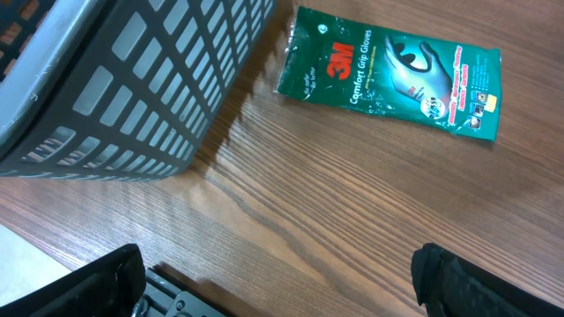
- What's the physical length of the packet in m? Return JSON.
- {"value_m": 0.292}
